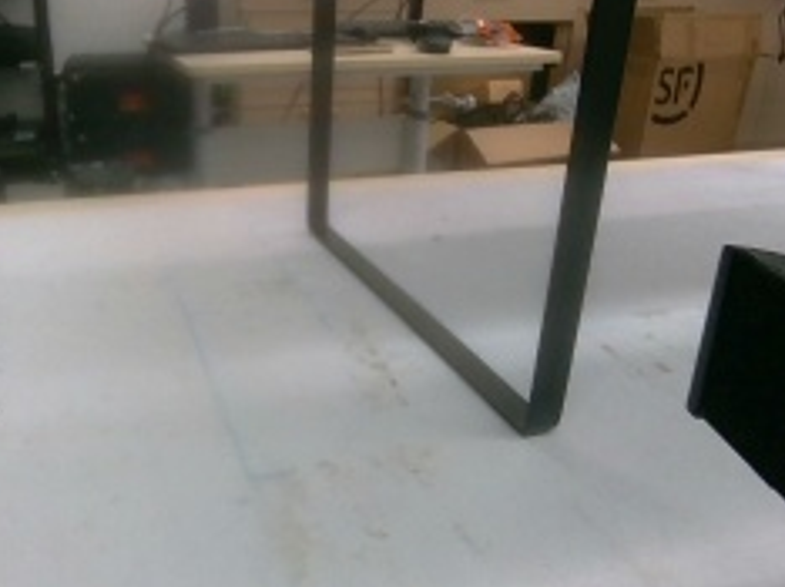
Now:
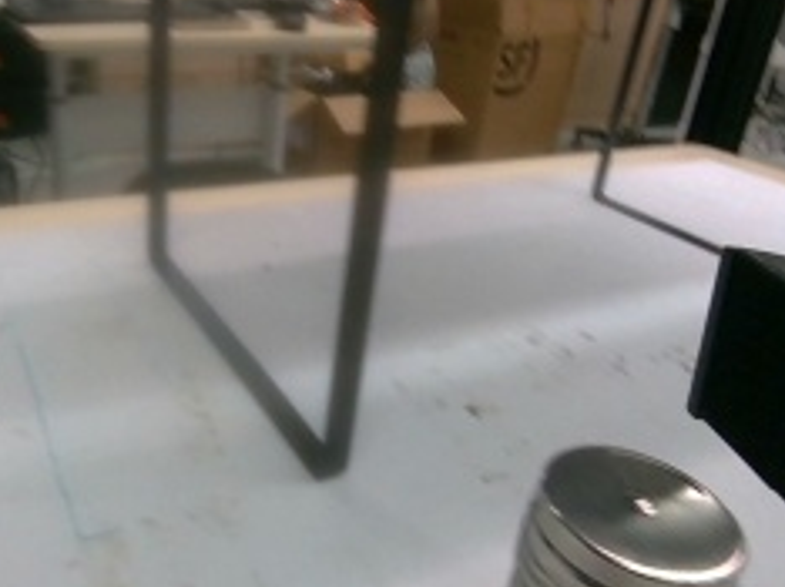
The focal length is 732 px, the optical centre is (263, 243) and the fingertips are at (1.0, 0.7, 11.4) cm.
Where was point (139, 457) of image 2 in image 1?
[311, 403]
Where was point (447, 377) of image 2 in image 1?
[665, 342]
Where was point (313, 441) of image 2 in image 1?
[513, 396]
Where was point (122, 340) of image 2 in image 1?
[285, 297]
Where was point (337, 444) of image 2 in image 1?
[547, 400]
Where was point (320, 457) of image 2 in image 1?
[523, 413]
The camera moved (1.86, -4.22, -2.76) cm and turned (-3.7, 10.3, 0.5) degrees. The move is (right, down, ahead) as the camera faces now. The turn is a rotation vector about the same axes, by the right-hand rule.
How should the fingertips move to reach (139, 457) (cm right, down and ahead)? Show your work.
Match in image 1: (311, 403)
Lens distortion: small
Without the rotation = (311, 403) rotated by (3.7, -10.3, -0.5) degrees = (180, 355)
Parallax in y = 355 − 457 = -102 px
Pixels from centre = 355 − 243 = 112 px
Depth = (focal length × move down − pixels from centre × move ahead) ÷ parallax = (732 × (-4.22) − 112 × (-2.76)) ÷ (-102) = (-3089.04 − (-309.12)) ÷ (-102) = -2779.92 ÷ (-102) = 27.3 cm
Right of the camera = (x − centre x) × depth ÷ focal length = (139 − 263) × 27.3 ÷ 732 = -4.6 cm
Down from the camera = (y − centre y) × depth ÷ focal length = (457 − 243) × 27.3 ÷ 732 = 8.0 cm
From the fingertips = (right, down, depth) − fingertips = (-4.6, 8.0, 27.3) − (1.0, 0.7, 11.4) = (-5.6, 7.3, 15.9) cm
Between the fingers? no
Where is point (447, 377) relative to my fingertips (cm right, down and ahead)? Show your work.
Match in image 1: (665, 342)
Lens distortion: small
Without the rotation = (665, 342) rotated by (3.7, -10.3, -0.5) degrees = (506, 286)
Parallax in y = 286 − 377 = -91 px
Pixels from centre = 286 − 243 = 43 px
Depth = (focal length × move down − pixels from centre × move ahead) ÷ parallax = (732 × (-4.22) − 43 × (-2.76)) ÷ (-91) = (-3089.04 − (-118.68)) ÷ (-91) = -2970.36 ÷ (-91) = 32.6 cm
Right of the camera = (x − centre x) × depth ÷ focal length = (447 − 263) × 32.6 ÷ 732 = 8.2 cm
Down from the camera = (y − centre y) × depth ÷ focal length = (377 − 243) × 32.6 ÷ 732 = 6.0 cm
From the fingertips = (right, down, depth) − fingertips = (8.2, 6.0, 32.6) − (1.0, 0.7, 11.4) = (7.2, 5.3, 21.2) cm
Between the fingers? no
